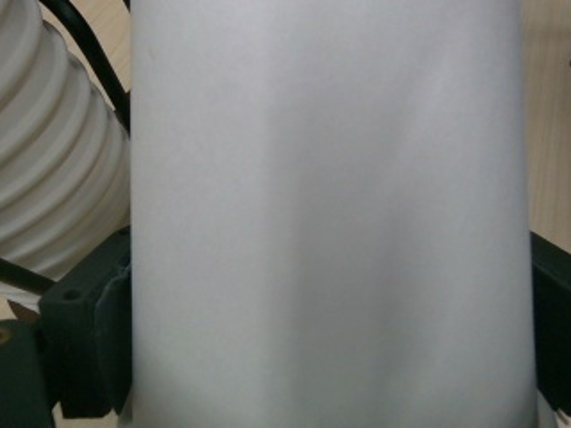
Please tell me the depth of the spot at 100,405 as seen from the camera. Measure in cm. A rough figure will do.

7 cm

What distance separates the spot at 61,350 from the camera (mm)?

62 mm

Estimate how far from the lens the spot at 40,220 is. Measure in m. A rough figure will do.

0.13 m

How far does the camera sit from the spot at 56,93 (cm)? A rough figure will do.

12 cm

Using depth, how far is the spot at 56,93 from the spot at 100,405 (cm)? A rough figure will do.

9 cm

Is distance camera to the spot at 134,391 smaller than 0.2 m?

Yes

